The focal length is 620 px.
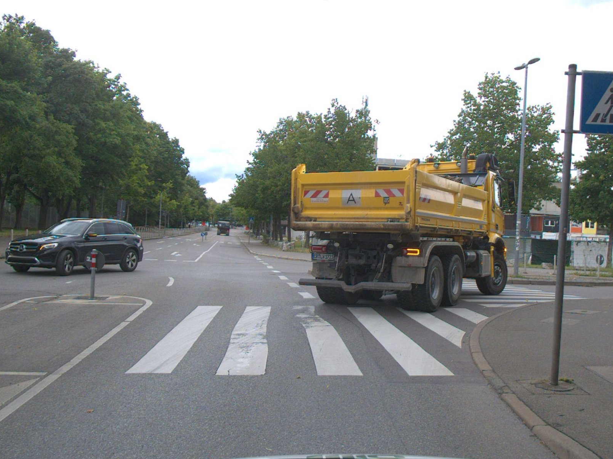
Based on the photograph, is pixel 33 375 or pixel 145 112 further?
pixel 145 112

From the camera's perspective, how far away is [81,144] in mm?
52459

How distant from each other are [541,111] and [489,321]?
30.0 m

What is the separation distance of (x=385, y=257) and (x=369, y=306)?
1437mm

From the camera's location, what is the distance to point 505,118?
3731cm

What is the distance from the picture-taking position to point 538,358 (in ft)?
23.9

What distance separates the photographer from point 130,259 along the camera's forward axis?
20782 millimetres

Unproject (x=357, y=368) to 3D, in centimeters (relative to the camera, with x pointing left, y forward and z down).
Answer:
(-57, 695, 149)

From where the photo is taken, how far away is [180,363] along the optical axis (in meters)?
7.10

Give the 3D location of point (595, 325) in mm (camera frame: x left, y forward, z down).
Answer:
(-4678, 9892, 1479)

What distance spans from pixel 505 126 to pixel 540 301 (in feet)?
78.7

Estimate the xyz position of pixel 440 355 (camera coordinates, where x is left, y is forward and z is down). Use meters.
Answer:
(-1.66, 7.67, 1.49)

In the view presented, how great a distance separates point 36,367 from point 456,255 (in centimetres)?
876

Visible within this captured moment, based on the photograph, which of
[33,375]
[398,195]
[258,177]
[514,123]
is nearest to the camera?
[33,375]

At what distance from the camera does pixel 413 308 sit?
468 inches

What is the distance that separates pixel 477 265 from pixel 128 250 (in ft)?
37.6

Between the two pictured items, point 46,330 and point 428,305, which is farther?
point 428,305

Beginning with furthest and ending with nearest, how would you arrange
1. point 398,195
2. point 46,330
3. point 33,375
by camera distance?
1. point 398,195
2. point 46,330
3. point 33,375

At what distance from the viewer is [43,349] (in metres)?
7.64

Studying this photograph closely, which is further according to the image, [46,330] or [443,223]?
[443,223]

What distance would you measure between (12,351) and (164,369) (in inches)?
85.4

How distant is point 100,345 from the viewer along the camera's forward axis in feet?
26.8

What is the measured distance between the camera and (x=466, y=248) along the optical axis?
15599 mm
